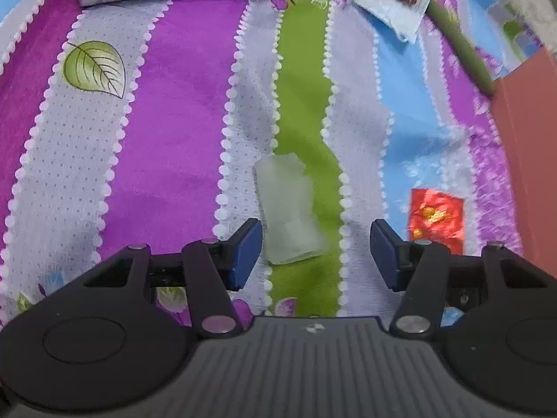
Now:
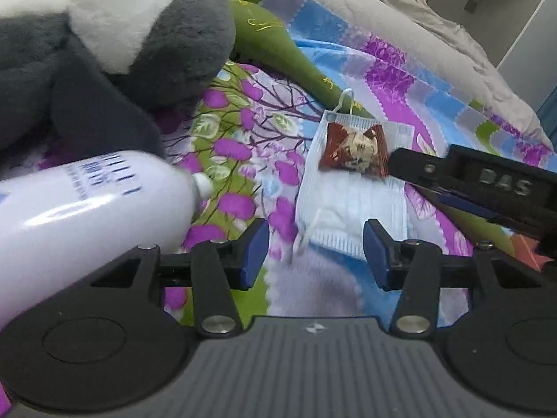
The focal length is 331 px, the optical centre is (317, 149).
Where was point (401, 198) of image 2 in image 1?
[418, 18]
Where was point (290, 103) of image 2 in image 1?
out of view
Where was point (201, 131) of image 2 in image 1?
out of view
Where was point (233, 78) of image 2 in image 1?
out of view
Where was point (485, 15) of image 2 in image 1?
out of view
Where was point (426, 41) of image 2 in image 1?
out of view
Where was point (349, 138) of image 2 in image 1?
out of view
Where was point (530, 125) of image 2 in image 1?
out of view
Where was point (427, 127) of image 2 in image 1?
[457, 1]
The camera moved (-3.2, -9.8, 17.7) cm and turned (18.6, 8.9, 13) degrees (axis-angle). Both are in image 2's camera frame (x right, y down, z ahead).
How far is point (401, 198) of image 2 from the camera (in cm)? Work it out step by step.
In image 1: (418, 18)
Lens distortion: too large to triangulate
Estimated depth ≈ 28.4 cm
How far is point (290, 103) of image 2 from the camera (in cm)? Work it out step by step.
In image 1: out of view, so can't triangulate
Estimated depth ≈ 32.1 cm
